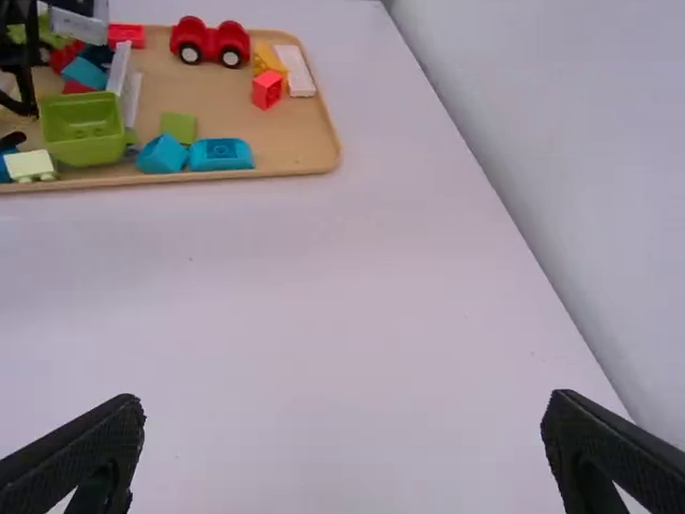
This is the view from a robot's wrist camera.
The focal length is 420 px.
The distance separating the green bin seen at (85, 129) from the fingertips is 429 millimeters.
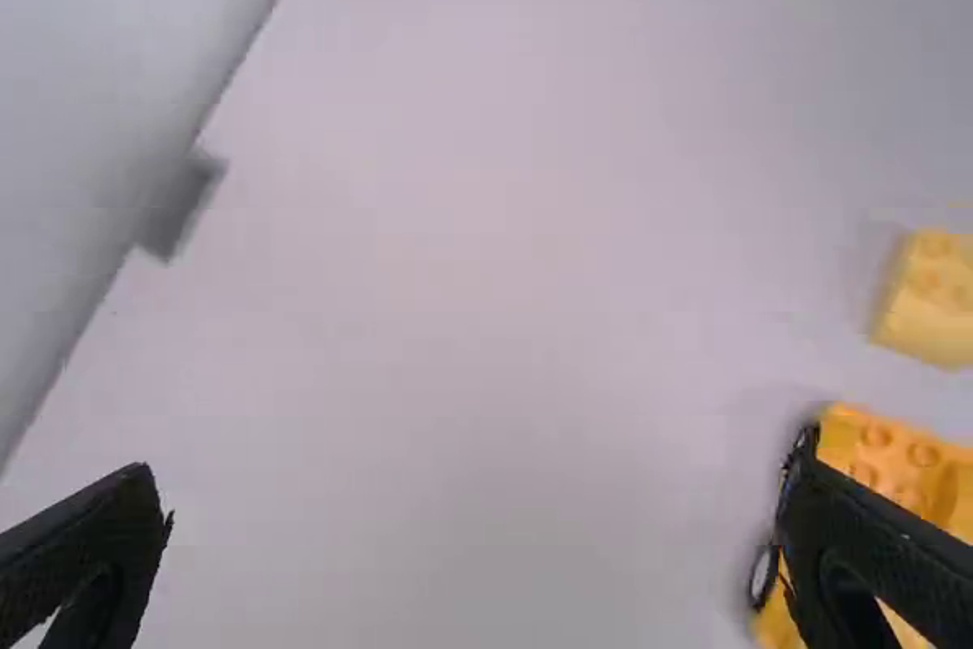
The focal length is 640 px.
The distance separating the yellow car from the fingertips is 209 millimeters.
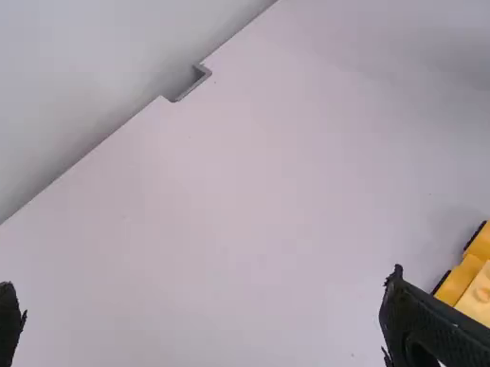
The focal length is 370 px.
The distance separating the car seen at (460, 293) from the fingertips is 220 millimeters.
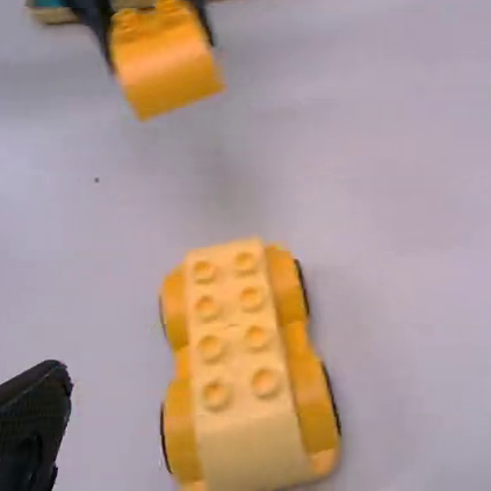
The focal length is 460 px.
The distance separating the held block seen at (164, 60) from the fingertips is 112 millimeters.
